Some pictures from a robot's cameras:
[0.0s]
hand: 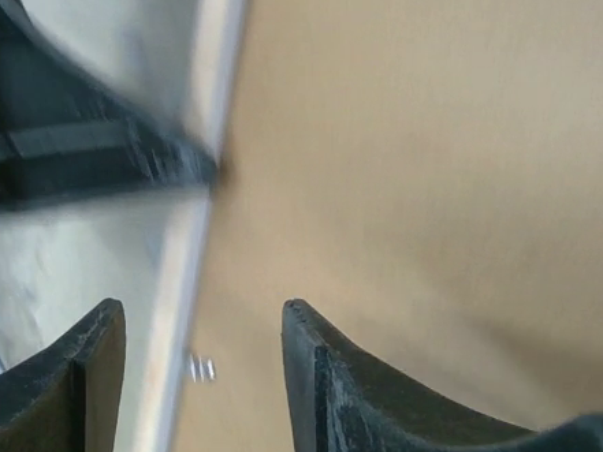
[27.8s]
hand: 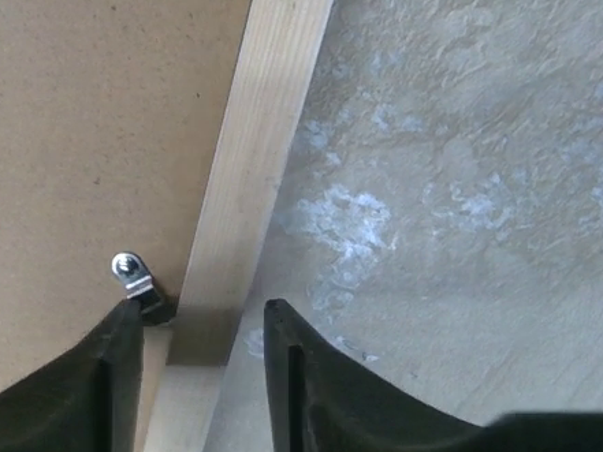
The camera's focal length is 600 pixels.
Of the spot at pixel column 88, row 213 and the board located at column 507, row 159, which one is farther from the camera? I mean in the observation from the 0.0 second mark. the spot at pixel column 88, row 213
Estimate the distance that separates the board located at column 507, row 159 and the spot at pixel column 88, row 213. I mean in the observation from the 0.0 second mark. ~22.4 cm
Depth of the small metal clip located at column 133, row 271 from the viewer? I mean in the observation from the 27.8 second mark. ~14.9 cm
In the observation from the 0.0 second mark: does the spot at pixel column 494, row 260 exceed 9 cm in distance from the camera yes
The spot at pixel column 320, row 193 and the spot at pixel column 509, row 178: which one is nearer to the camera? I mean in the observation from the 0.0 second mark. the spot at pixel column 509, row 178
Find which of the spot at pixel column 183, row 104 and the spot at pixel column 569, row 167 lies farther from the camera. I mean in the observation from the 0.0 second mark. the spot at pixel column 183, row 104
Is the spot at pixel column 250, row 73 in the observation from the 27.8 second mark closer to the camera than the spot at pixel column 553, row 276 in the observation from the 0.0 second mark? yes
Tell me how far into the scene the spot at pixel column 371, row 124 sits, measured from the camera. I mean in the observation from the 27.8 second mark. ~14.7 cm
